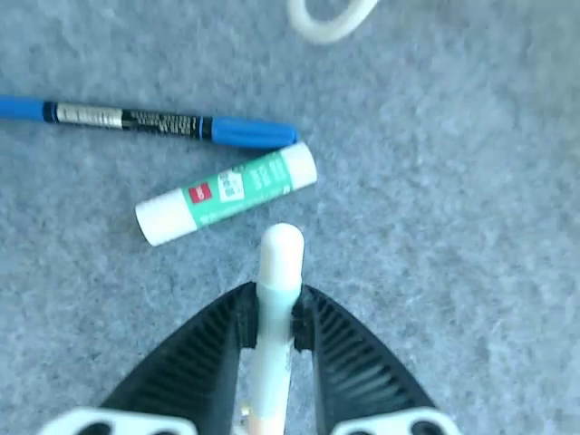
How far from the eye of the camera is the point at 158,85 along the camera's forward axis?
196mm

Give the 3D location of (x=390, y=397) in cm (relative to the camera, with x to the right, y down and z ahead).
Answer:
(1.8, 3.6, 8.3)

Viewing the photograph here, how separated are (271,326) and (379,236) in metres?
0.100

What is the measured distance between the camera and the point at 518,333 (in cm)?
21.0

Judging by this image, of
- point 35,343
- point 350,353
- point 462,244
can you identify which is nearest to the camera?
point 350,353

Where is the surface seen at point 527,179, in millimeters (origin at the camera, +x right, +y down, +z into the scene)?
(120, -20, 218)

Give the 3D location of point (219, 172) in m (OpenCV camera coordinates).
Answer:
(-0.040, -0.022, 0.199)

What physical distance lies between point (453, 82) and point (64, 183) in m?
0.199

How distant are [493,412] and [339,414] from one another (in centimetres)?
16.5

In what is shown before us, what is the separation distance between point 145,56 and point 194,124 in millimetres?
43

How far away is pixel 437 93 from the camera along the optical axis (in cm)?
21.5

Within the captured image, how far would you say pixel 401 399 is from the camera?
0.272ft

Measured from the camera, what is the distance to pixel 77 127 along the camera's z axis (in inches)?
7.51

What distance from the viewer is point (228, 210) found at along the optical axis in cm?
18.3

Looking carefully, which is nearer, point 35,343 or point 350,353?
point 350,353

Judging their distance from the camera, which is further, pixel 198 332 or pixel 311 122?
pixel 311 122

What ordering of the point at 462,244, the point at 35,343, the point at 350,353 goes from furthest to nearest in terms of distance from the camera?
the point at 462,244 > the point at 35,343 > the point at 350,353

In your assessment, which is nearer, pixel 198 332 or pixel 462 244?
pixel 198 332

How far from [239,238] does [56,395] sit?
105mm

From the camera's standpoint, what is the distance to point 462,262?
0.688 ft

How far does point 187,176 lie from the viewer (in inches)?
7.73

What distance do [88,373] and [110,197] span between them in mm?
80

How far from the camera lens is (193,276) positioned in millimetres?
192
